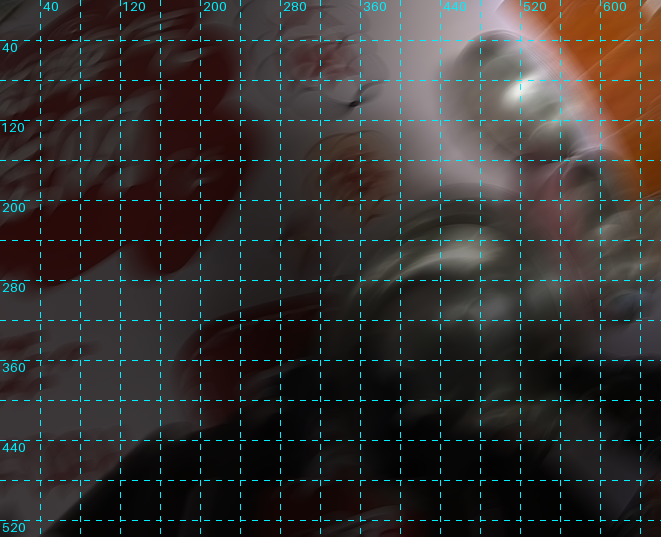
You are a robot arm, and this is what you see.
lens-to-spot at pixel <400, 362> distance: 16cm
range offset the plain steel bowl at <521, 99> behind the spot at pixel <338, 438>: 9cm
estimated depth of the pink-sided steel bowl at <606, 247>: 18cm
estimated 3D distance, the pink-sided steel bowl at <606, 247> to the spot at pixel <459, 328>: 14cm
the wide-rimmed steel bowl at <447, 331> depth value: 17cm
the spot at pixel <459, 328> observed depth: 17cm
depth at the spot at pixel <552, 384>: 14cm
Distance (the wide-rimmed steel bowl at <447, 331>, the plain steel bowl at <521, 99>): 19cm
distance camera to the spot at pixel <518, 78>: 19cm
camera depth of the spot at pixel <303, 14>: 21cm
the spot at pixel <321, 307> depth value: 16cm
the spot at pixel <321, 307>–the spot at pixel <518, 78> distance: 23cm
